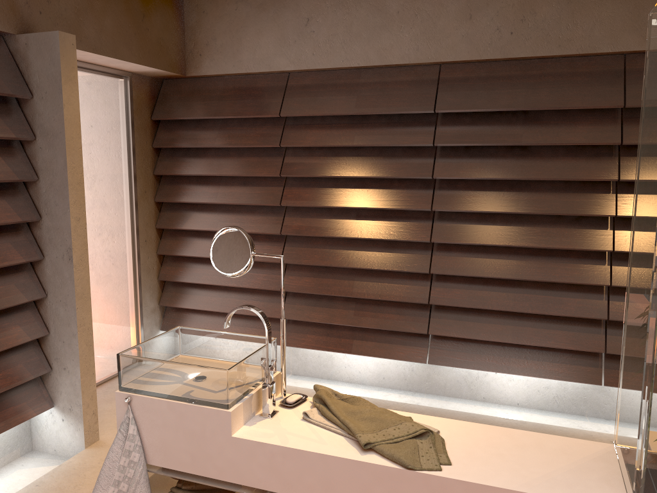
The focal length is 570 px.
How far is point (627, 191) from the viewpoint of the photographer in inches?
120

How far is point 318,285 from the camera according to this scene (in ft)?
12.2

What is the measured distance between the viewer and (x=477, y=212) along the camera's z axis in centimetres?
328

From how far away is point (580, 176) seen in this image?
3064 mm

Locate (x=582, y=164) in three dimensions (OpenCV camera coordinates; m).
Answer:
(1.38, -0.44, 3.08)

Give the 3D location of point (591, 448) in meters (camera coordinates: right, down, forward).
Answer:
(0.76, 0.58, 1.64)

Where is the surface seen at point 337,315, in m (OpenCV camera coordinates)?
(0.06, 0.45, 3.69)

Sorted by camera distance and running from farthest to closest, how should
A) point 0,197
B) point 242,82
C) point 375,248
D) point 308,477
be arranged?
point 242,82, point 375,248, point 0,197, point 308,477

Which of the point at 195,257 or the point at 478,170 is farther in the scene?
the point at 195,257

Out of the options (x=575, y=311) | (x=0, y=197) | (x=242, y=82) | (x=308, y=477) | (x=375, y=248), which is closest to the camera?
(x=308, y=477)

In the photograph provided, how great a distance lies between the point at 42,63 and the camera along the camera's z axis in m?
2.61

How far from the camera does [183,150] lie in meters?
4.00

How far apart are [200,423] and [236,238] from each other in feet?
2.10

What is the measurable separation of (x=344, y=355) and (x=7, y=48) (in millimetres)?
2621

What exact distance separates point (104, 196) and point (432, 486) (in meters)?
2.87

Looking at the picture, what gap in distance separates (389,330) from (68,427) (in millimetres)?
1872

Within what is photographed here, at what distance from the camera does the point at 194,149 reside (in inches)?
156

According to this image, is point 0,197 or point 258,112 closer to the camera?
point 0,197

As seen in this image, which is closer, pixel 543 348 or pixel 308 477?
pixel 308 477

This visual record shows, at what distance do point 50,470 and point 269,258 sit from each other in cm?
172

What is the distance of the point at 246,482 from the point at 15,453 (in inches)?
70.9

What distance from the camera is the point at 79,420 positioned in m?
2.83

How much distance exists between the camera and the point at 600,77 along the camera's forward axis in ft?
9.97
